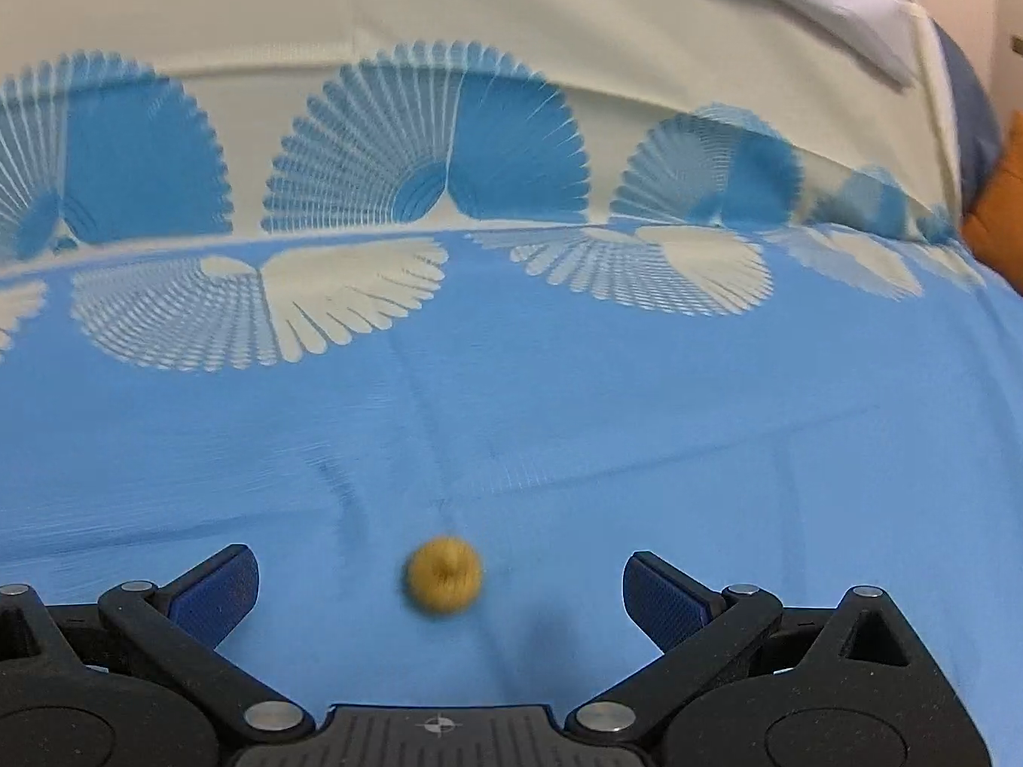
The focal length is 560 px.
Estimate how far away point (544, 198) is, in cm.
45.6
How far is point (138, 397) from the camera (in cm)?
26.0
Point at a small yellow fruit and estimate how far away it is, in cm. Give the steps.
Position in the image: (444, 573)
Edge pixels: (403, 576), (484, 576)
Apparent size = 484 - 403 = 81 px
Real size ~ 2.7 cm
Depth = focal length * real size / apparent size = 560 * 2.7 / 81 = 18.7 cm
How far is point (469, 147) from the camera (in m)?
0.414
